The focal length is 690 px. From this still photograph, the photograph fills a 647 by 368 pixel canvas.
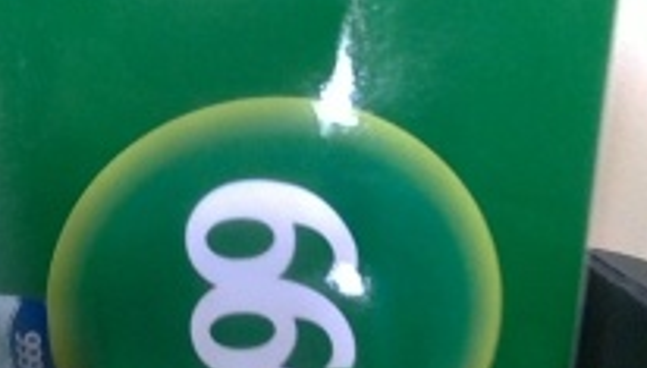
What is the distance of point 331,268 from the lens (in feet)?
0.244

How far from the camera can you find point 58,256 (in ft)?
0.232

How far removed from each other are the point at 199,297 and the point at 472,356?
31 mm

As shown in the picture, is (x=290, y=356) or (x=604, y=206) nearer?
(x=290, y=356)

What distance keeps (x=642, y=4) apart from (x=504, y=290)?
0.367 ft

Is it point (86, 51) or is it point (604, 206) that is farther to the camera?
point (604, 206)

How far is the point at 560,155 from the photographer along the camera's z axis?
0.251ft

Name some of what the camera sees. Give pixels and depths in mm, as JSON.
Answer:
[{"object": "glossy green box", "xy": [268, 287], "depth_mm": 74}]

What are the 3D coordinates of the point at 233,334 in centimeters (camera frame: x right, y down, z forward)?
(-1.0, 1.7, 7.4)

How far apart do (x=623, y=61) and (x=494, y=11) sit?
10.8cm

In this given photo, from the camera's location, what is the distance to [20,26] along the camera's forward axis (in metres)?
0.066

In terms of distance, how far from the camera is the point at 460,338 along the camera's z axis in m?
0.078

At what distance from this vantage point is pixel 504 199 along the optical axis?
76mm

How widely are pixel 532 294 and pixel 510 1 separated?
0.031 metres

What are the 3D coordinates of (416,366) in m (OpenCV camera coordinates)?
(0.010, 0.021, 0.078)

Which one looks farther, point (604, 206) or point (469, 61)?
point (604, 206)

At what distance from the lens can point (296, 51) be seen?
2.75 inches

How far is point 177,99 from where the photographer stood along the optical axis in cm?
6.9
